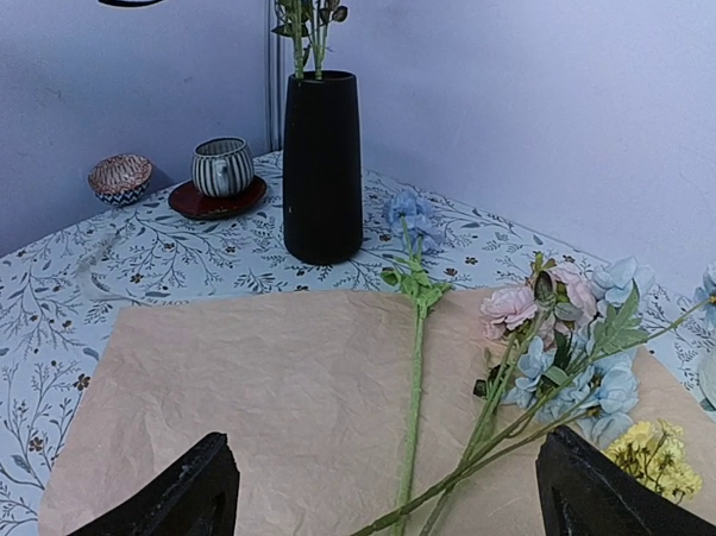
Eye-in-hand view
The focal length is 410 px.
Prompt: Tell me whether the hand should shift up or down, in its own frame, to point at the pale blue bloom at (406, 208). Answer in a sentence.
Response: In the end effector's frame, the vertical direction toward the pale blue bloom at (406, 208) is down.

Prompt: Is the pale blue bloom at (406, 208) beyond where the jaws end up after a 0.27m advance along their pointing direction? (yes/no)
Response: Yes.

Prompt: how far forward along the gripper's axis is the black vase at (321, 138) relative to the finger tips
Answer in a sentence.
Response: The axial distance from the jaws to the black vase at (321, 138) is 34.3cm.

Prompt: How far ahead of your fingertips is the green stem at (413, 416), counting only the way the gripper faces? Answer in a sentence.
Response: The remaining forward travel before the fingers are even with the green stem at (413, 416) is 14.9cm.

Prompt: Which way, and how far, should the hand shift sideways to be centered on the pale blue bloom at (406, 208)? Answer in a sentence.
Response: The off-center distance of the pale blue bloom at (406, 208) from the gripper centerline is 3.1cm to the right.

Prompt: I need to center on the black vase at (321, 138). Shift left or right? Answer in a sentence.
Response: To bring the tool in line with the black vase at (321, 138), nudge it left.

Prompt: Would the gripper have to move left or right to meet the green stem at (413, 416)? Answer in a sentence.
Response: Relative to the end effector, the green stem at (413, 416) falls on the right.

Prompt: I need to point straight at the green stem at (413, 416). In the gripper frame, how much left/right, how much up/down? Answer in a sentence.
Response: In the gripper frame, pointing the fingers straight at the green stem at (413, 416) calls for a shift of 2.3cm to the right and 15.6cm down.

